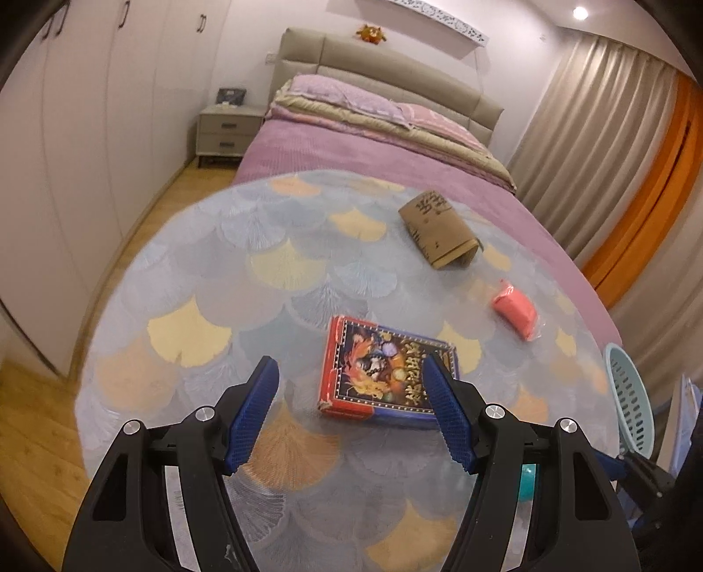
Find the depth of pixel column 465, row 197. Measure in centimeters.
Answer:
Approximately 110.3 centimetres.
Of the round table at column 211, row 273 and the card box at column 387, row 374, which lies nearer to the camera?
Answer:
The card box.
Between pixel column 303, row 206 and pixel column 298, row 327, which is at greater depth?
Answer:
Pixel column 303, row 206.
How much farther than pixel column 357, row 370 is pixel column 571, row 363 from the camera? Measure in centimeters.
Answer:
Approximately 9.7 centimetres.
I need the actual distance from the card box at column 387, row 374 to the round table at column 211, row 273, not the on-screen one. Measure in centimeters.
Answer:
Approximately 14.0 centimetres.
